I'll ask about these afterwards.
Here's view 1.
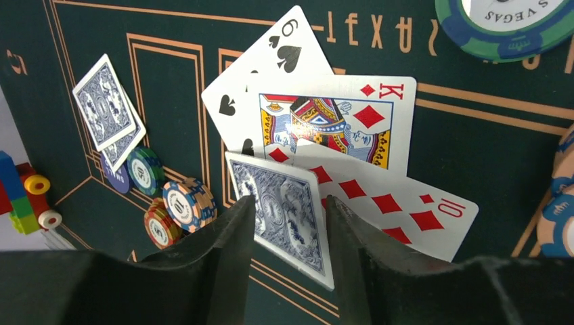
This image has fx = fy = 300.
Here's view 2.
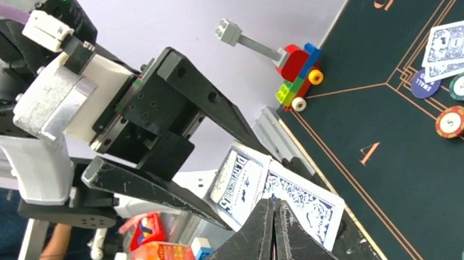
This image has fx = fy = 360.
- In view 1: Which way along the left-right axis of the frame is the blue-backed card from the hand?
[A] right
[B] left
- B
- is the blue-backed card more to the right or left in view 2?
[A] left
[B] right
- B
